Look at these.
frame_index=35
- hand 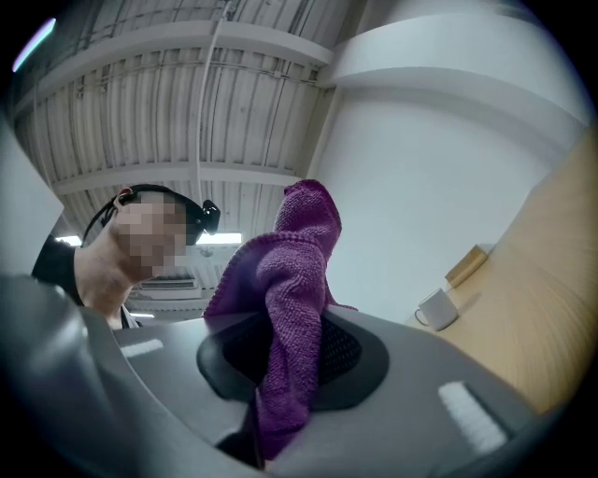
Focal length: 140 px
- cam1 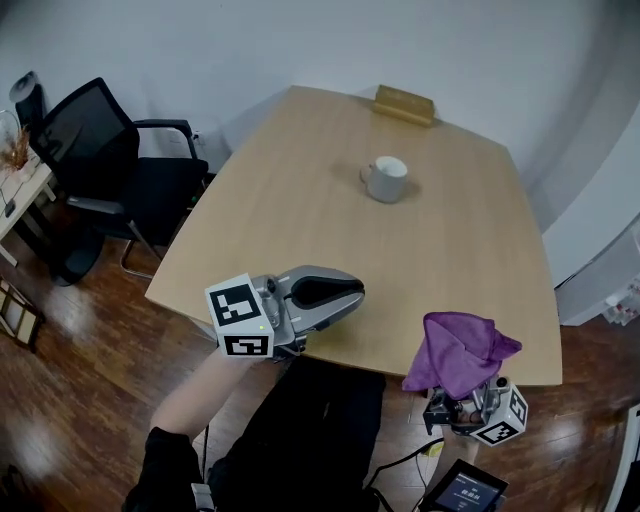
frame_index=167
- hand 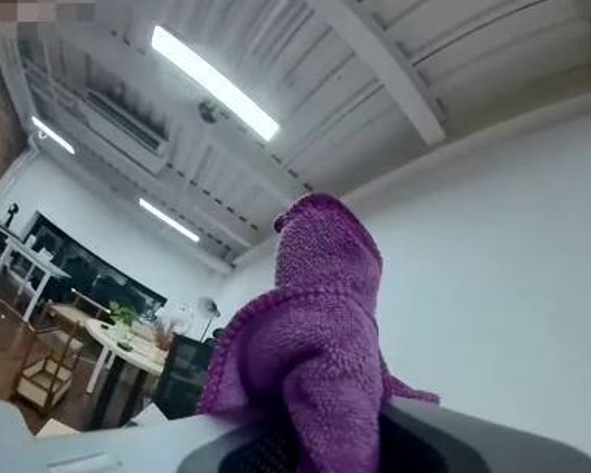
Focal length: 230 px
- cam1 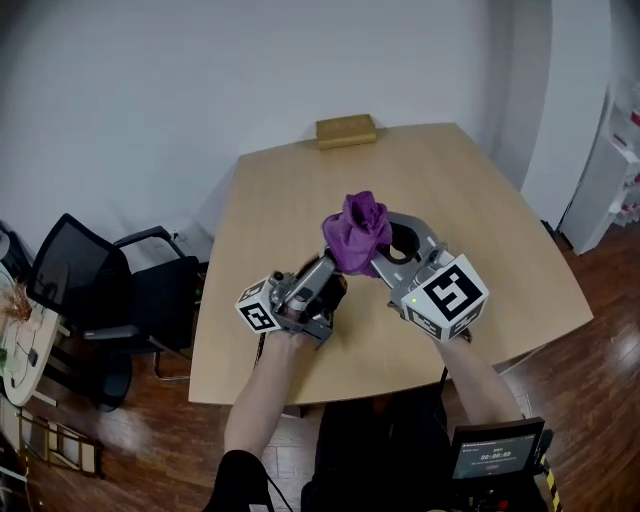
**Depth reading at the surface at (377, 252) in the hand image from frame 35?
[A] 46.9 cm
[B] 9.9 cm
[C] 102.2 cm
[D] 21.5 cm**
C

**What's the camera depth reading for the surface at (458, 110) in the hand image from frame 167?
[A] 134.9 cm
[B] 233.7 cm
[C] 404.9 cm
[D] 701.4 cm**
A

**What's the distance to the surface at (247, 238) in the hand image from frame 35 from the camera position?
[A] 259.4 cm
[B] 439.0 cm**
A

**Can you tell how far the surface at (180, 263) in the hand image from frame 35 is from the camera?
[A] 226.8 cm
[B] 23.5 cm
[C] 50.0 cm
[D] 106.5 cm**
A

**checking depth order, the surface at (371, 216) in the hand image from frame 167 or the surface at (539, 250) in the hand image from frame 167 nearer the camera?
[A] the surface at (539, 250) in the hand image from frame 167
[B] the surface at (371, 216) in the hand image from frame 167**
A

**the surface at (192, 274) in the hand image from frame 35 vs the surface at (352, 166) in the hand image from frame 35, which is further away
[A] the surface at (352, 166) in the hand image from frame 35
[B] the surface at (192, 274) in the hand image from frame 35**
B

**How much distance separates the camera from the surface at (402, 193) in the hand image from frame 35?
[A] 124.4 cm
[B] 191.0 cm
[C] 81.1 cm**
C

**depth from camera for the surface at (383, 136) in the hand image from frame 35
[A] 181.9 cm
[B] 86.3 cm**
B

